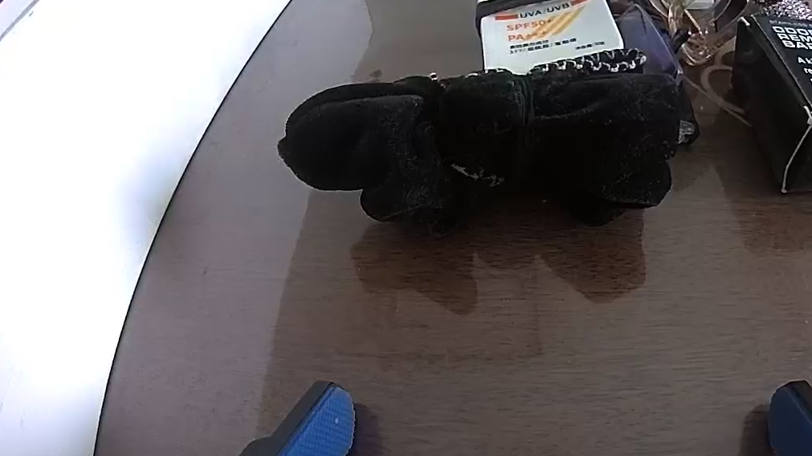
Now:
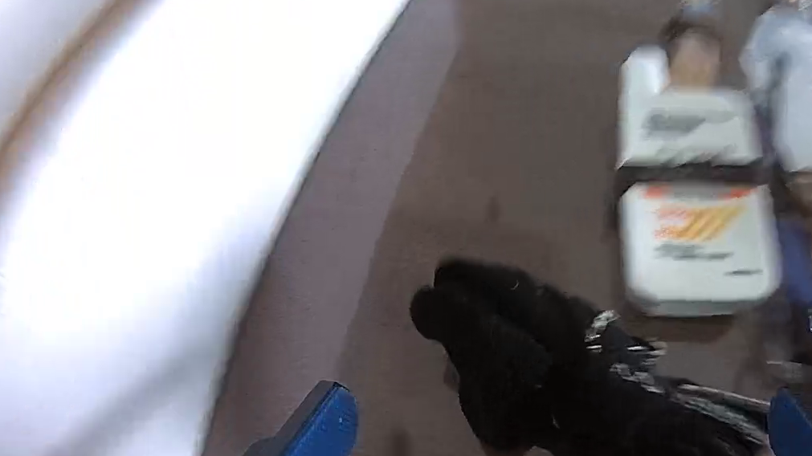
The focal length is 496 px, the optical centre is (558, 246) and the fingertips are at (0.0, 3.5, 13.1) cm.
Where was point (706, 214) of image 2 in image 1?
[554, 19]
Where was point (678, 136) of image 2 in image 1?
out of view
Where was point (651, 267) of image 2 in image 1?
[506, 58]
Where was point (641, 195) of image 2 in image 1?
[494, 19]
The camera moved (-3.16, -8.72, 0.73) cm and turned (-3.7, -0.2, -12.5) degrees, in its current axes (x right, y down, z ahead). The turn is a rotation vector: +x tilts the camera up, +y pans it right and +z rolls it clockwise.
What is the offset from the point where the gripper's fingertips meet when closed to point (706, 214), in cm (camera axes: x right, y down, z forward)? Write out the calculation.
Same point in image 1: (554, 19)
Lens distortion: too large to triangulate
Estimated depth ≈ 16.4 cm
Right of the camera = (x - centre x) × depth / focal length = (706 - 558) × 16.4 / 496 = 4.9 cm
Down from the camera = (y - centre y) × depth / focal length = (214 - 246) × 16.4 / 496 = -1.1 cm
From the fingertips = (right, down, depth) - fingertips = (4.9, -1.1, 16.4) - (0.0, 3.5, 13.1) = (4.9, -4.6, 3.3) cm
Would the fingertips close on that exact spot? no
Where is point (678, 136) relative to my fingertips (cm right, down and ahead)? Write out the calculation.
Same point in image 1: out of view, so can't triangulate
Estimated depth ≈ 17.8 cm
Right of the camera ≈ 4.5 cm
Down from the camera ≈ -4.1 cm
From the fingertips = (right, down, depth) - fingertips = (4.5, -4.1, 17.8) - (0.0, 3.5, 13.1) = (4.5, -7.6, 4.7) cm
Would the fingertips close on that exact spot? no
